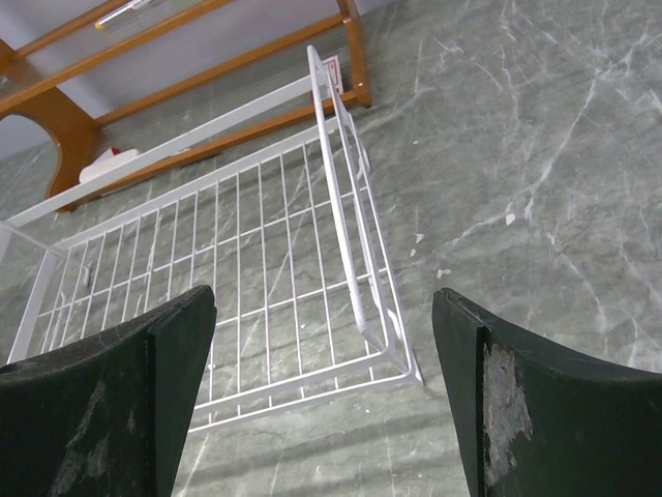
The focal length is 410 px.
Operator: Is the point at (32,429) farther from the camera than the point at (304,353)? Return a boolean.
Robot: false
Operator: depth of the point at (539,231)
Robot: roughly 12.9 inches
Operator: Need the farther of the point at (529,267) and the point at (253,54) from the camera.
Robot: the point at (253,54)
